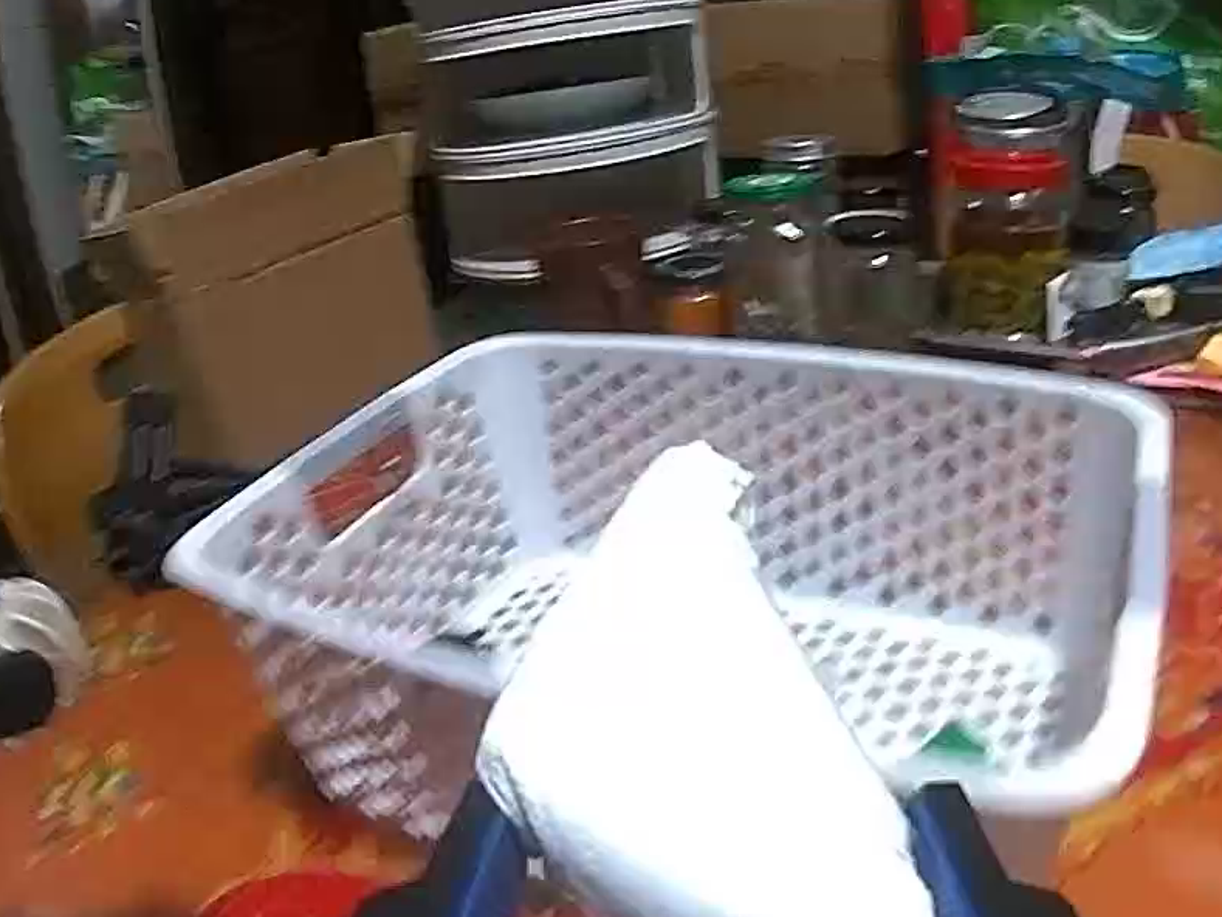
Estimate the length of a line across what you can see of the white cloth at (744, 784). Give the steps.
True size ≈ 4.0 cm
Endpoints: (556, 871), (852, 736)
Apparent size = √((852 - 556)² + (871 - 736)²) = 325 px
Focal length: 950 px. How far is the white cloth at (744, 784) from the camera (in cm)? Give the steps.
Depth = focal length × true size / apparent size = 950 × 4.0 / 325 = 11.7 cm
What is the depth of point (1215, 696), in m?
0.359
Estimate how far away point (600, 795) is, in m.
0.110
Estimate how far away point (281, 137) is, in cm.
108.2
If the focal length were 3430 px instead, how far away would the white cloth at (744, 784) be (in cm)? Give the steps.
Depth = focal length × true size / apparent size = 3430 × 4.0 / 325 = 42.2 cm
